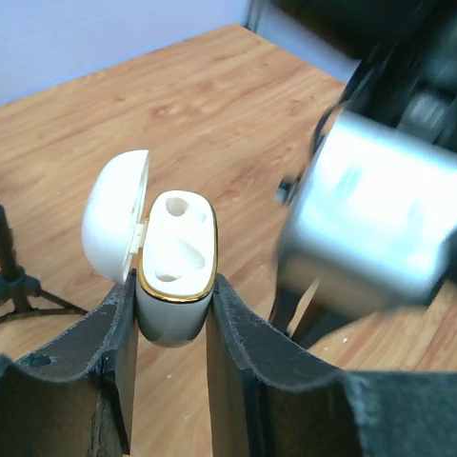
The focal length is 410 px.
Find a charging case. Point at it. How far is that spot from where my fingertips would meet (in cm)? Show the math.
Where the fingertips would meet: at (174, 280), depth ≈ 14.9 cm
Charging case: at (169, 240), depth ≈ 12.3 cm
Forward = object depth - fingertip depth = 12.3 - 14.9 = -2.6 cm
Right of the fingertips ≈ -0.1 cm
Down from the fingertips ≈ -1.5 cm
Total distance = √(forward² + right² + down²) = √((-2.6)² + (-0.1)² + (-1.5)²) = 3.0 cm
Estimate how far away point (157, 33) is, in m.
0.761
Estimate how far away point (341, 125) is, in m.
0.122
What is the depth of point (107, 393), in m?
0.077
